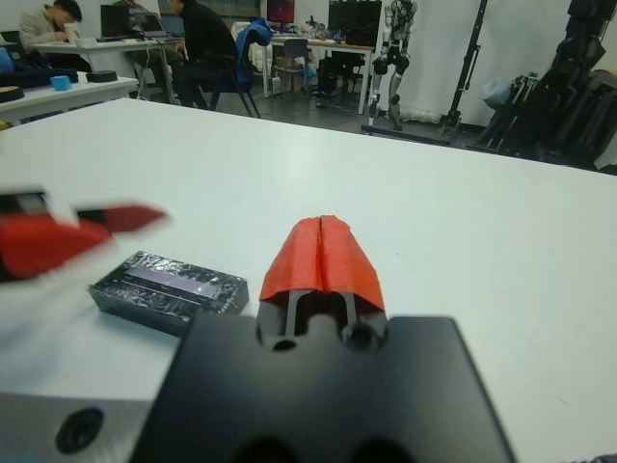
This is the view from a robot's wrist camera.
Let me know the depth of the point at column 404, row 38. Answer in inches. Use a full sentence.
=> In this image, the depth of the point at column 404, row 38 is roughly 102.5 inches.
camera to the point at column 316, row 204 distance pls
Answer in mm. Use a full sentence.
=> The distance from the camera to the point at column 316, row 204 is 411 millimetres.
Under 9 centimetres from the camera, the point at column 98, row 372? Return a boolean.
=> False
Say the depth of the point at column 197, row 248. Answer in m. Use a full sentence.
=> Measured from the camera, the point at column 197, row 248 is 0.323 metres away.
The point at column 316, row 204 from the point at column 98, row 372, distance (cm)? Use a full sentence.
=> Measured point to point, the point at column 316, row 204 and the point at column 98, row 372 are 30.0 centimetres apart.
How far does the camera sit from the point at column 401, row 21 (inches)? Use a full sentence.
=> Measured from the camera, the point at column 401, row 21 is 100.0 inches away.
